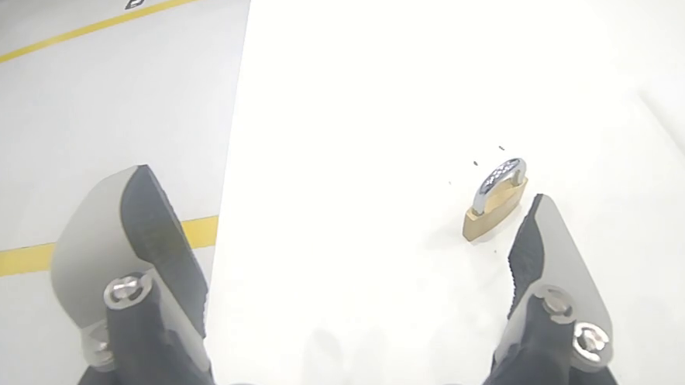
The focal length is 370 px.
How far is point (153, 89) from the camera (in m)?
1.603
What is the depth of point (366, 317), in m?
0.231
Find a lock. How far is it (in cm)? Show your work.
Location: (500, 193)
Endpoints: (463, 230), (526, 167)
Size in pixels = sqrt((526 - 463)^2 + (230 - 167)^2) = 89 px
Actual size: about 5.1 cm
Distance = focal length * actual size / size in pixels = 370 * 5.1 / 89 = 21.2 cm
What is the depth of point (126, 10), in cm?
211.5
